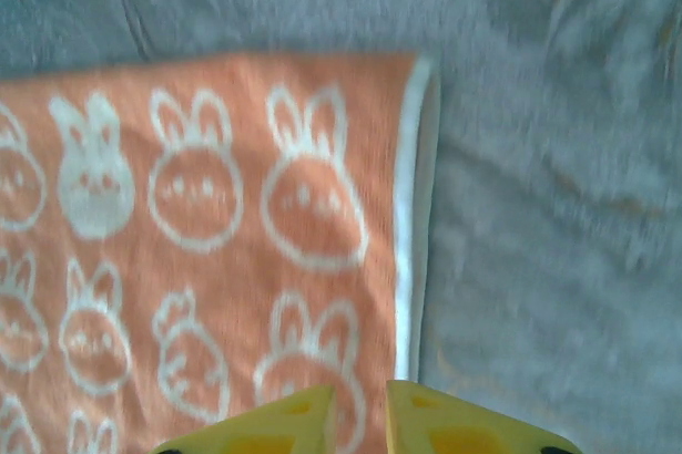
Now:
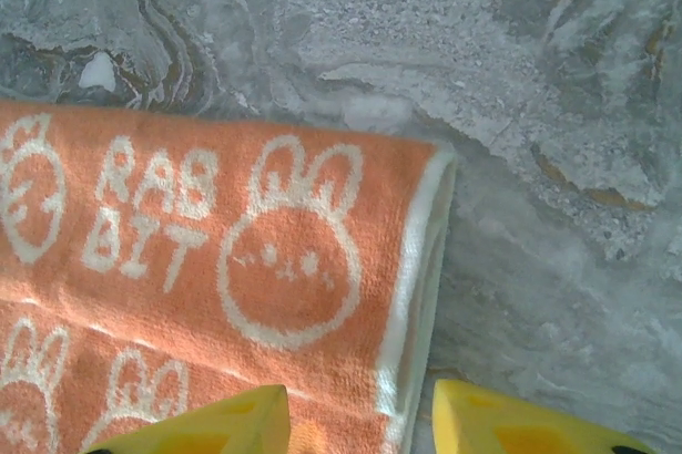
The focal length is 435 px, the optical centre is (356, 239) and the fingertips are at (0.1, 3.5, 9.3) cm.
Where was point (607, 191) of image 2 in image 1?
[624, 200]
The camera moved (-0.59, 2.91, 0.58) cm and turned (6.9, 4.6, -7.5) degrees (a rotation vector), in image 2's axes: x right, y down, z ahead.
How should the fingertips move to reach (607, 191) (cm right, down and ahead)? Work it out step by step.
Match in image 1: (624, 200)
Lens distortion: small
With the camera's turn undone = (624, 200) rotated by (-6.9, -4.6, 7.5) degrees = (578, 284)
Disparity in y = 284 - 191 = 93 px
Pixels from centre = 284 - 239 = 45 px
Depth = (focal length · move down - pixels from centre · move ahead) / disparity = (435 · 2.91 - 45 · 0.58) / 93 = (1265.85 - 26.1) / 93 = 1239.75 / 93 = 13.3 cm
Right of the camera = (x - centre x) · depth / focal length = (607 - 356) · 13.3 / 435 = 7.7 cm
Down from the camera = (y - centre y) · depth / focal length = (191 - 239) · 13.3 / 435 = -1.5 cm
From the fingertips = (right, down, depth) - fingertips = (7.7, -1.5, 13.3) - (0.1, 3.5, 9.3) = (7.6, -5.0, 4.0) cm
Between the fingers? no
